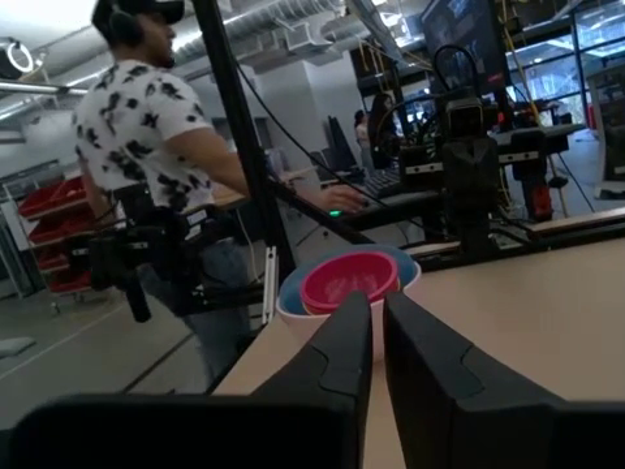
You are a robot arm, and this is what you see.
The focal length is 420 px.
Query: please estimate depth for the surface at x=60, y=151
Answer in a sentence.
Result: Measured from the camera, the surface at x=60, y=151 is 16.5 ft away.
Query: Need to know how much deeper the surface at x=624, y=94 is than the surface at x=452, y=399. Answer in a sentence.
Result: Along the depth axis, the surface at x=624, y=94 lies beyond the surface at x=452, y=399 by 6.5 ft.
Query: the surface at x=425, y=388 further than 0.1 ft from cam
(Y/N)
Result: Y
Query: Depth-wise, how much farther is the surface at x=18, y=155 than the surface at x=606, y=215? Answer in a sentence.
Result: With the surface at x=606, y=215 set to zero depth, the surface at x=18, y=155 sits at 14.2 ft.
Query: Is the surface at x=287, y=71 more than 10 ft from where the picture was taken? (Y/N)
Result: Y
